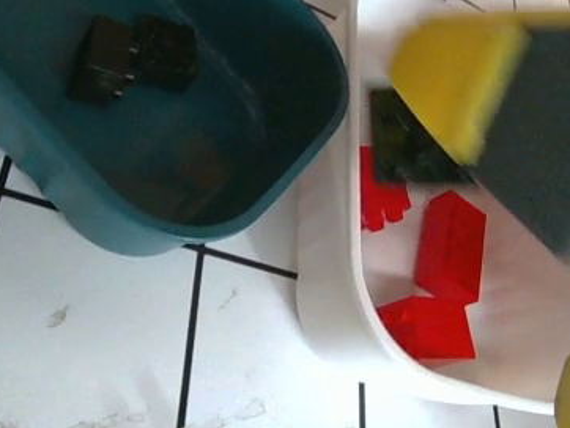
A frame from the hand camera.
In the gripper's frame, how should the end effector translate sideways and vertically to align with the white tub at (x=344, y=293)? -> 4.4 centimetres right, 10.5 centimetres down
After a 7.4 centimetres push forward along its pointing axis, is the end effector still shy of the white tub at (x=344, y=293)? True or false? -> True
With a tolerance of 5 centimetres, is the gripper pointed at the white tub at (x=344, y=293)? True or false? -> False
